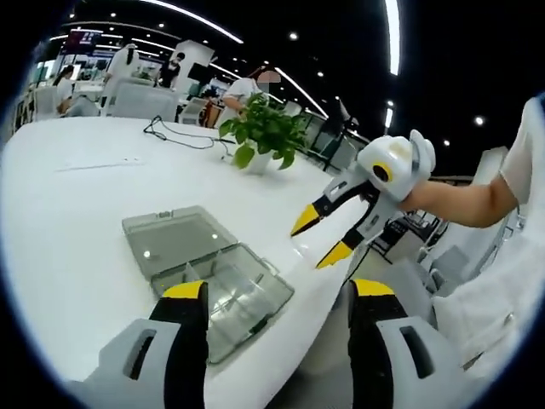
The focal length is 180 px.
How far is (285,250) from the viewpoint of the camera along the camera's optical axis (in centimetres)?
39.2

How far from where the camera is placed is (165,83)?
2582 millimetres

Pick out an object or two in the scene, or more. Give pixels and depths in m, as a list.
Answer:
- box (230,285): 0.247 m

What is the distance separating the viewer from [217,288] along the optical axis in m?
0.232

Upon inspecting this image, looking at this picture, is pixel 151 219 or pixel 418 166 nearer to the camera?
pixel 418 166

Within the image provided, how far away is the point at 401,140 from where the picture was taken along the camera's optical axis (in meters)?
0.154

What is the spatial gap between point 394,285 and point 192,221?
0.382 metres

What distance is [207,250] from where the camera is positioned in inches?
10.02

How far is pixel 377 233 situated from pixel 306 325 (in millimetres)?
182

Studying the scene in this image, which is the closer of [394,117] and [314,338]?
[314,338]

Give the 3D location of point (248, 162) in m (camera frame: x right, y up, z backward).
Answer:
(-0.106, 0.155, -0.657)

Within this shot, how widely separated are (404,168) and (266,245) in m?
0.303

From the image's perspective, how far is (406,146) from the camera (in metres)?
0.150

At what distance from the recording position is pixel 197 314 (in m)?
0.070

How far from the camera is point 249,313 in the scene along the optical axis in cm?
22.0

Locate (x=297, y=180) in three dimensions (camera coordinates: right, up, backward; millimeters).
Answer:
(117, 128, -977)

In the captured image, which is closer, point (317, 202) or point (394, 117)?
point (317, 202)

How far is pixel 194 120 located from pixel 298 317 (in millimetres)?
3158
